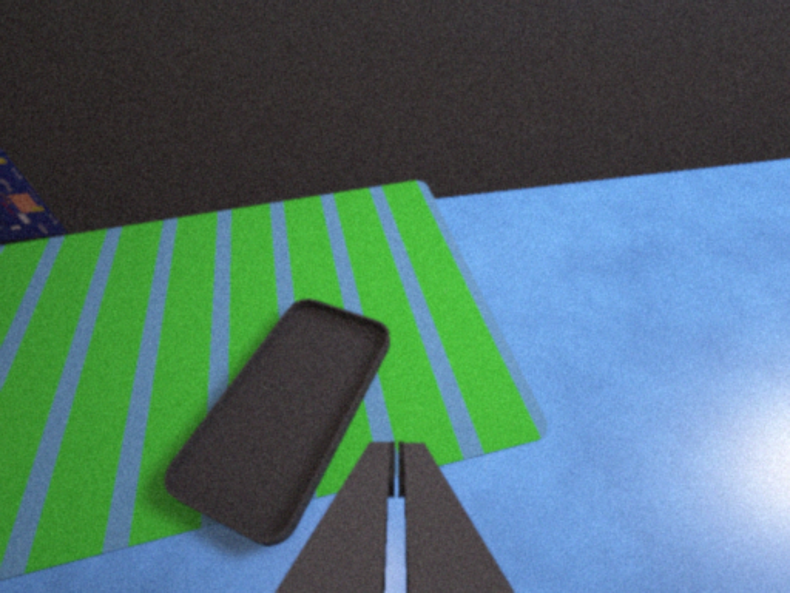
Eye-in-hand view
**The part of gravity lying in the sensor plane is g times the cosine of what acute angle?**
49 deg

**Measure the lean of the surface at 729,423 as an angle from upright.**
90 deg

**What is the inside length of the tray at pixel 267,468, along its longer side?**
160 millimetres

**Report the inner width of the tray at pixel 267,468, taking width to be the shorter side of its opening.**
83 millimetres

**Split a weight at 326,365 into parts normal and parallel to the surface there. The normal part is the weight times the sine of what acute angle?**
90 deg

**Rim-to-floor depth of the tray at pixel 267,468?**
9 millimetres

